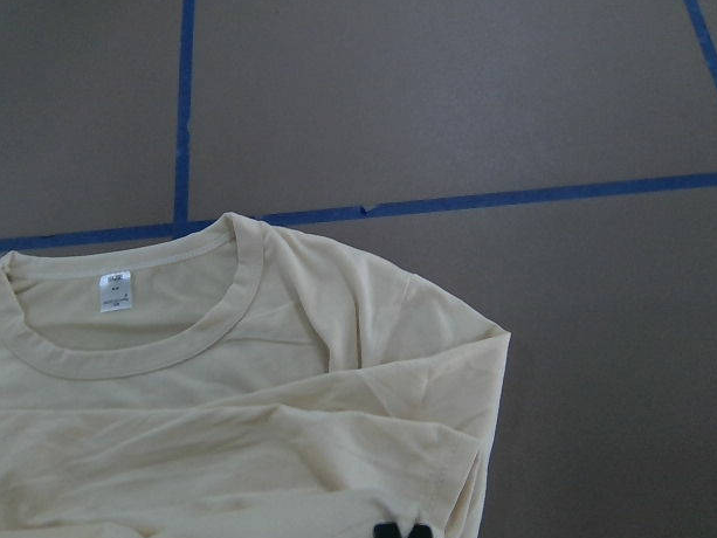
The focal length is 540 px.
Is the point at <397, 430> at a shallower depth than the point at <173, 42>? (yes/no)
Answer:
Yes.
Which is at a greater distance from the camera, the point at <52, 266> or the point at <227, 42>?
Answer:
point at <227, 42>
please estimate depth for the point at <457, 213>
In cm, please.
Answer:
36.8
